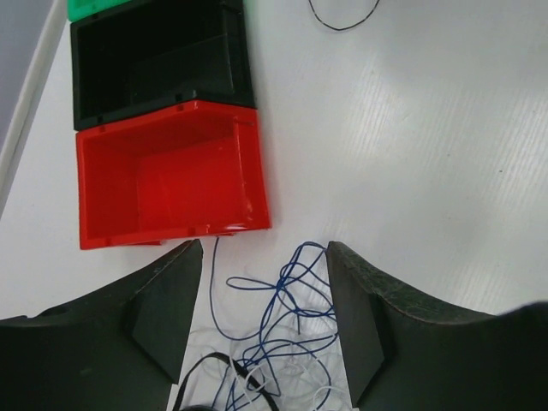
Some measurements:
Is the adjoining black bin at (x=147, y=56) still farther away than 50 centimeters along the line the tool tip is pointing? No.
I need to line up with the adjoining black bin at (x=147, y=56). How far sideways? Seen from the wrist camera, the adjoining black bin at (x=147, y=56) is offset from the fingertips by 14.8 centimeters left.
